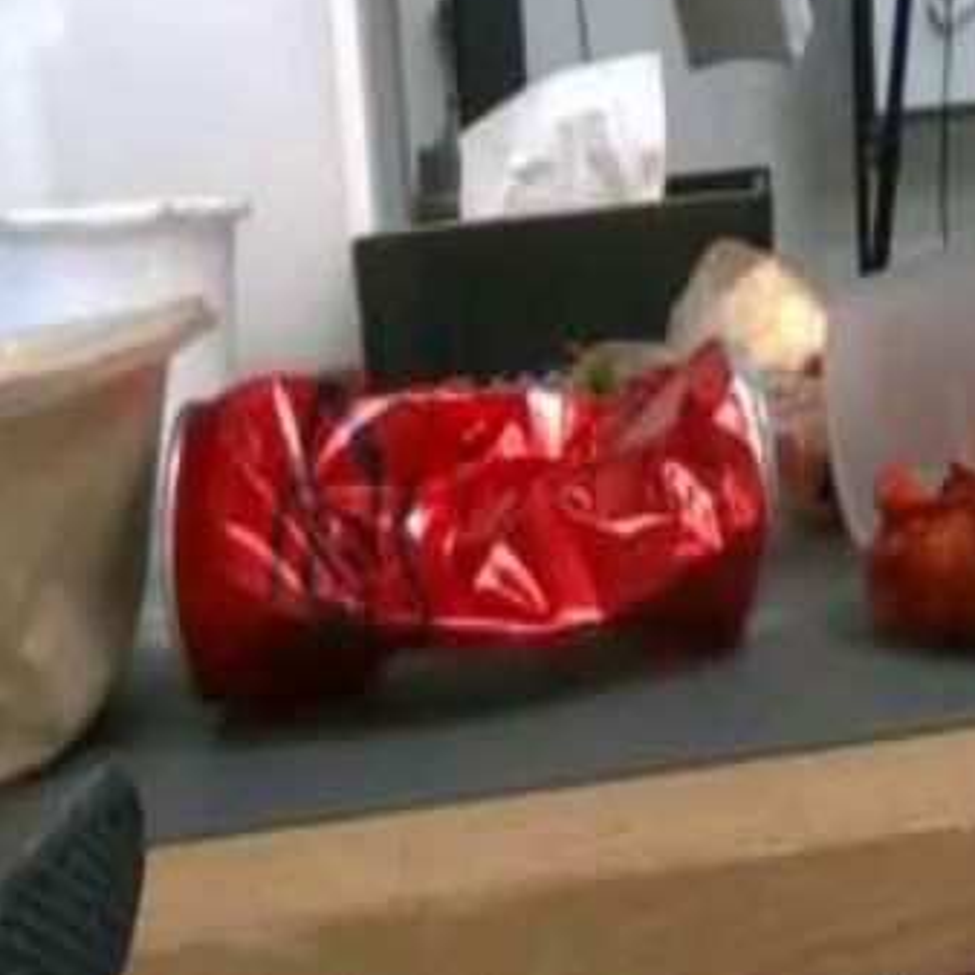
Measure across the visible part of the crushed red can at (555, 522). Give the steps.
Physical span ≈ 12.9 cm
Edge pixels: (171, 550), (769, 507)
Span in pixels = √((769 - 171)² + (550 - 507)²) = 600 px
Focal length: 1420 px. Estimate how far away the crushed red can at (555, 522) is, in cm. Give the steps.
Depth = focal length · physical span / span in pixels = 1420 · 12.9 / 600 = 30.5 cm
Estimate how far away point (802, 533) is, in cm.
41.2
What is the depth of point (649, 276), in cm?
78.3
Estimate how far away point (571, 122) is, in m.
0.812
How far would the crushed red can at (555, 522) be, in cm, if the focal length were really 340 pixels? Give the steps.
Depth = focal length · physical span / span in pixels = 340 · 12.9 / 600 = 7.3 cm
